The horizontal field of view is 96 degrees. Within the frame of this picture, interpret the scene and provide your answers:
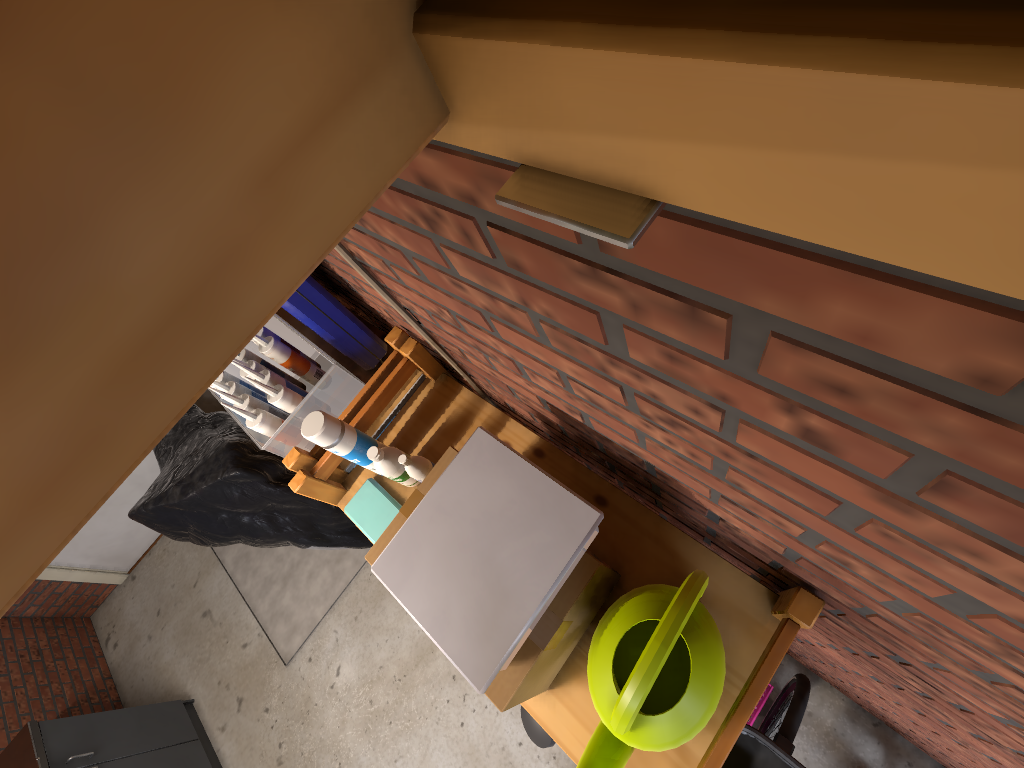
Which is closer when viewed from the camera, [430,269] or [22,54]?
[22,54]

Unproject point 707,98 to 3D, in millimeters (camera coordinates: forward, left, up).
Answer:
(86, -37, 53)

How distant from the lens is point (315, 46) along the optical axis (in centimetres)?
10.8

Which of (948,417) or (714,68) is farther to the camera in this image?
(948,417)

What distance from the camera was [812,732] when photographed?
1.955 meters

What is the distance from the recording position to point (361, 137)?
0.413 ft

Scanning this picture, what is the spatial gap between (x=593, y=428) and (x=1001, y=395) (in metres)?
0.538

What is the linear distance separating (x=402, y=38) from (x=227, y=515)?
267.8 centimetres

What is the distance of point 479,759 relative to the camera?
7.578ft

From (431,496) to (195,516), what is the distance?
211.6 cm

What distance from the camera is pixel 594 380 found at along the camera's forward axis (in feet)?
1.599

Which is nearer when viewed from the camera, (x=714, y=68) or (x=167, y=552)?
(x=714, y=68)

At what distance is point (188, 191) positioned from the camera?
0.103 m

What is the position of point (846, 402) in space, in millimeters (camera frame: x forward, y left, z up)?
(241, -174, -10)

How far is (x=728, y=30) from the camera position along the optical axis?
77 mm

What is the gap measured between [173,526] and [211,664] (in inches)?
56.58

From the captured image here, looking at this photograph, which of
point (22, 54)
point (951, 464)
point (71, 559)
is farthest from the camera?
point (71, 559)

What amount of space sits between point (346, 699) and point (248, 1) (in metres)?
3.304

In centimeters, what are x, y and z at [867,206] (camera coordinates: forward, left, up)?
(8.4, -6.5, 3.2)

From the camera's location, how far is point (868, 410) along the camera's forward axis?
234 millimetres

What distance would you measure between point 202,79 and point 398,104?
49 millimetres

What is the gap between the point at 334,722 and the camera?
8.591 feet

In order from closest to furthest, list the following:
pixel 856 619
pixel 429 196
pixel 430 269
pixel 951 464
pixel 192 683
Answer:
pixel 951 464 < pixel 429 196 < pixel 430 269 < pixel 856 619 < pixel 192 683
